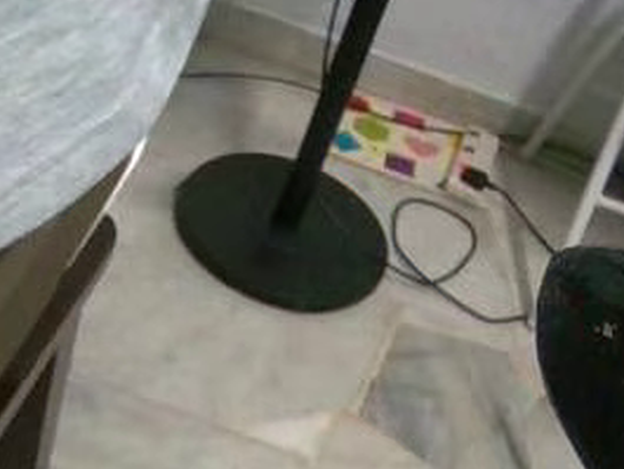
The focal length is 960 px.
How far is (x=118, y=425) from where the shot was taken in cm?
96.7

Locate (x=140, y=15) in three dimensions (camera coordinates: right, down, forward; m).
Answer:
(-0.056, -0.070, 0.302)

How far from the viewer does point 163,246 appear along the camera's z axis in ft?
3.83

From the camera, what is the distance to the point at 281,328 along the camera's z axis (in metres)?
1.14

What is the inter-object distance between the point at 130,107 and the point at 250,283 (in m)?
0.86

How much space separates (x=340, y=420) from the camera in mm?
1075

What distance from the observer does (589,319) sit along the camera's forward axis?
0.317 feet

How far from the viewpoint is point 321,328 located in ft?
3.81

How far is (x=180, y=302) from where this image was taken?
1111mm

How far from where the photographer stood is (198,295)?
44.51 inches

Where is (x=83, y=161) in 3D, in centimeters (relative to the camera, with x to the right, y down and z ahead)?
(-6.7, -2.1, 27.5)

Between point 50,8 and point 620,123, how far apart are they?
1097 mm

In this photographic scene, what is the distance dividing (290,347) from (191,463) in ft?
0.69

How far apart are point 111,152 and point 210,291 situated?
2.831 feet

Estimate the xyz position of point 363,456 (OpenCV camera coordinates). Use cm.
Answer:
(5.2, 23.9, 105.3)

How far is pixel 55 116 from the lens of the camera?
0.27 meters
